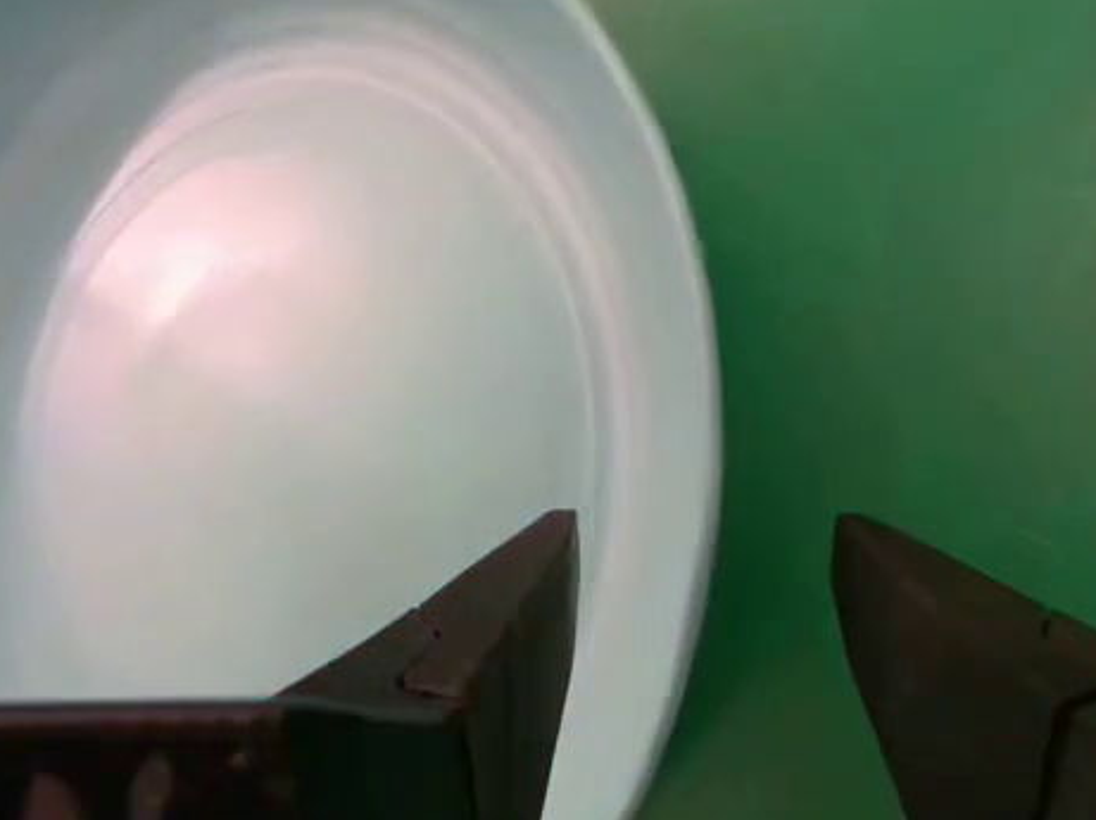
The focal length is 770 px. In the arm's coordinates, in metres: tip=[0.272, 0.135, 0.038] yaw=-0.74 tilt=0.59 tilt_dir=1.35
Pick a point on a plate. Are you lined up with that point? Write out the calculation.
Plate: pixel (303, 357)
Spot straight below the gripper: (762, 539)
Error right in the picture ≈ -0.107 m
Error up in the picture ≈ 0.043 m
Picture right, in the arm's axes = (cos(yaw), sin(yaw)) = (cos(-0.74), sin(-0.74)) = (0.738, -0.674)
Picture up, in the arm's axes = (-sin(yaw), cos(yaw)) = (0.674, 0.738)
Move = error right × picture right + error up × picture up = -0.107 × (0.738, -0.674) + 0.043 × (0.674, 0.738) = (-0.050, 0.104) m
Goal = tip + move = (0.272, 0.135) + (-0.050, 0.104) = (0.222, 0.239) m
Length of the move = √((-0.050)² + 0.104²) = 0.115 m
Lined up (within 0.02 m)? 0.115 ≥ 0.02, so no
